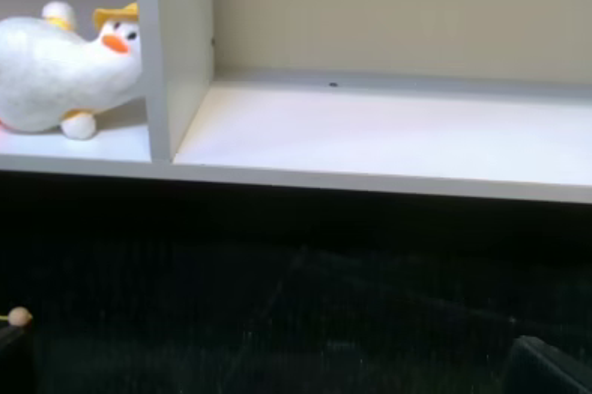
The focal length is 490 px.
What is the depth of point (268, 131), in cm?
35.6
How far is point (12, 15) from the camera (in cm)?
43.1
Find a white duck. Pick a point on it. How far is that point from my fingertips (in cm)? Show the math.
Where the fingertips would meet: at (270, 339), depth ≈ 9.9 cm
White duck: at (56, 78), depth ≈ 31.2 cm
Forward = object depth − fingertip depth = 31.2 − 9.9 = 21.3 cm
Right of the fingertips ≈ -13.6 cm
Down from the fingertips ≈ -10.0 cm
Total distance = √(forward² + right² + down²) = √(21.3² + (-13.6)² + (-10.0)²) = 27.2 cm
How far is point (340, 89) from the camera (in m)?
0.435
